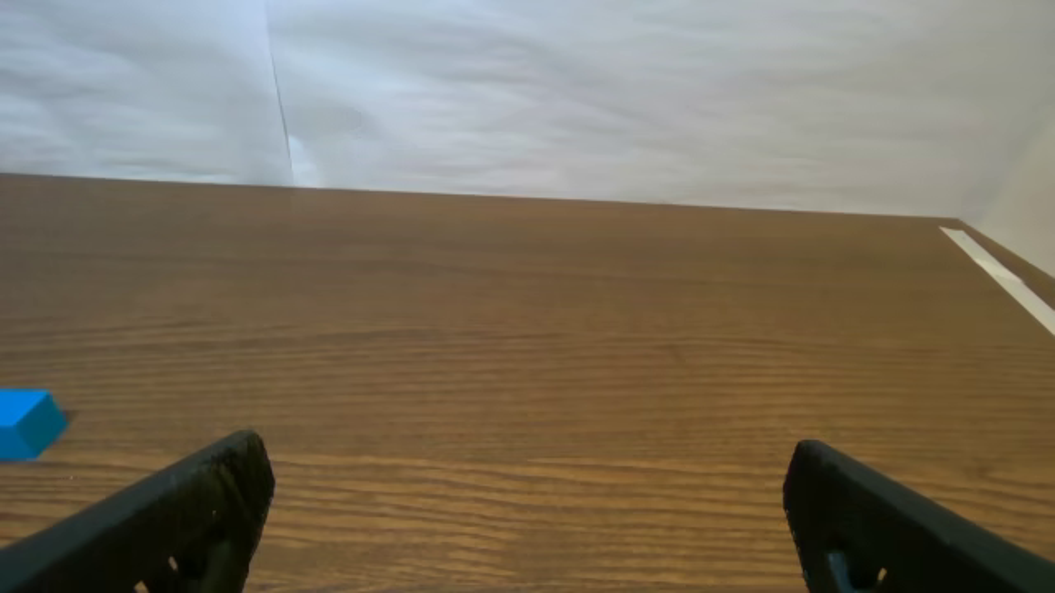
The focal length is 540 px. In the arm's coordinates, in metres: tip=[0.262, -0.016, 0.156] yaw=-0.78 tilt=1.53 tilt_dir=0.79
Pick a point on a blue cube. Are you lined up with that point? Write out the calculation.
Blue cube: pixel (30, 417)
Spot straight below the gripper: below the image
Gap right in the image ≈ -0.257 m
Gap up in the image ≈ 0.138 m
Image right, in the arm's axes = (cos(yaw), sin(yaw)) = (cos(-0.78), sin(-0.78)) = (0.711, -0.703)
Image up, in the arm's axes = (-sin(yaw), cos(yaw)) = (0.703, 0.711)
Move = gap right × image right + gap up × image up = -0.257 × (0.711, -0.703) + 0.138 × (0.703, 0.711) = (-0.086, 0.279) m
New position = tip + move = (0.262, -0.016) + (-0.086, 0.279) = (0.176, 0.263) m
Length of the move = √((-0.086)² + 0.279²) = 0.292 m
Lined up (within 0.02 m)? 0.292 ≥ 0.02, so no
